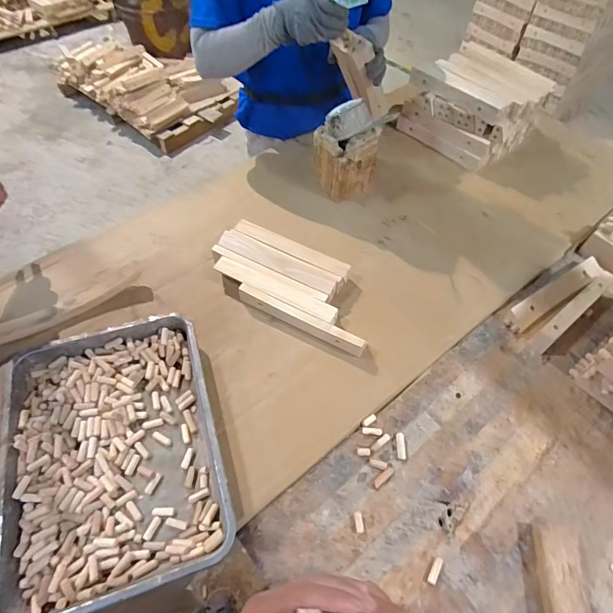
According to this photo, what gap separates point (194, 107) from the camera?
2.368 meters

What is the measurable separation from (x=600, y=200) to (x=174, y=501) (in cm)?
110.7

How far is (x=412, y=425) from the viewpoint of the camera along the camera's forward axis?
0.665 m

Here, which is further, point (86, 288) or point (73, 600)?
point (86, 288)

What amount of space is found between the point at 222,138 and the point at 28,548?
7.535 feet

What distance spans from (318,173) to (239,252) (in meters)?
0.294

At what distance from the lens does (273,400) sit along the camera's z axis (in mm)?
684

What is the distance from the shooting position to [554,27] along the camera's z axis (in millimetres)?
1751

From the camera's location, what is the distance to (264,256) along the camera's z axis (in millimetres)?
802

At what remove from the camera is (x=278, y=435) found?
0.654 m

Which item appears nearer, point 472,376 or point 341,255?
point 472,376

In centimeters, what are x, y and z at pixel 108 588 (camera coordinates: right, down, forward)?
(-25.0, 35.5, 52.0)

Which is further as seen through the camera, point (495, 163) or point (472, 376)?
point (495, 163)

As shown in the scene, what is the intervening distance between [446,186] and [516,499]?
27.49 inches

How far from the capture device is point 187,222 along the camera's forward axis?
889 millimetres

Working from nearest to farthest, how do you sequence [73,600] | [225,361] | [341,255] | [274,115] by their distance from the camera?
[73,600] < [225,361] < [341,255] < [274,115]

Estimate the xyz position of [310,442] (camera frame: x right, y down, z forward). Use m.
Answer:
(0.006, 0.213, 0.649)

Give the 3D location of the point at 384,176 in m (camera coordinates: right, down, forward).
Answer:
(0.194, -0.320, 1.017)

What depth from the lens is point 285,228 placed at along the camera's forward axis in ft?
2.926

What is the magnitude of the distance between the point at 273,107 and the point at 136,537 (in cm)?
97.0

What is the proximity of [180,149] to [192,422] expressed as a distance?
2138mm

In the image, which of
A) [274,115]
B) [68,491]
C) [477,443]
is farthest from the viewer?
[274,115]

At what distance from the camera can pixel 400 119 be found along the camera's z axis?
43.86 inches
